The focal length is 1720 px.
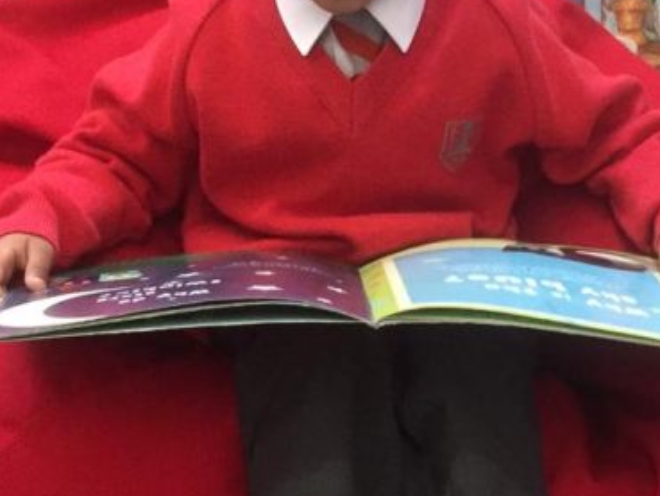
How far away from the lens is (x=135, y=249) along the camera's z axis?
4.49 ft

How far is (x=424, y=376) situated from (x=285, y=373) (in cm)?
10

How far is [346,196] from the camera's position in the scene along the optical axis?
1.29 meters

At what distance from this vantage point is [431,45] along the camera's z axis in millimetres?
1273

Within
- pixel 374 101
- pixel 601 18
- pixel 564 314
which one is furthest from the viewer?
pixel 601 18

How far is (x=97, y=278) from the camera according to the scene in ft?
3.86

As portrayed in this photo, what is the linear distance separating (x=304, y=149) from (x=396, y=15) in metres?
0.12

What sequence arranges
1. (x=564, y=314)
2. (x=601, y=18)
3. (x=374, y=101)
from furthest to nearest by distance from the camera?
(x=601, y=18), (x=374, y=101), (x=564, y=314)

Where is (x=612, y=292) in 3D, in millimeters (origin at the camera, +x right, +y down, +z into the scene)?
(183, 29, 1110)

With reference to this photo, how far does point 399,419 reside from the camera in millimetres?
1163

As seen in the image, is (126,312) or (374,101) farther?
(374,101)

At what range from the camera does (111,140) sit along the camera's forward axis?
1320 mm

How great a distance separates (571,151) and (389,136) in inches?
7.1

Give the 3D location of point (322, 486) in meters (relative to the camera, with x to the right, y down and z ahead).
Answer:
(0.00, 0.15, 1.08)

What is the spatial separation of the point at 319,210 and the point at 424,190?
81mm

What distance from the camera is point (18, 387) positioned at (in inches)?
46.7

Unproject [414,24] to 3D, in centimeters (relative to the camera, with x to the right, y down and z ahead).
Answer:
(6, -16, 127)

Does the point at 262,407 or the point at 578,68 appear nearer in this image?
the point at 262,407

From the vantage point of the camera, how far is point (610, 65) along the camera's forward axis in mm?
1614

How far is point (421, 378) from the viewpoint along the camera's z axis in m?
1.17

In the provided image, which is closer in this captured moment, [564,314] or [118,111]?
[564,314]

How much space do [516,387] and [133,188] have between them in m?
0.35

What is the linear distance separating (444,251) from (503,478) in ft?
0.62
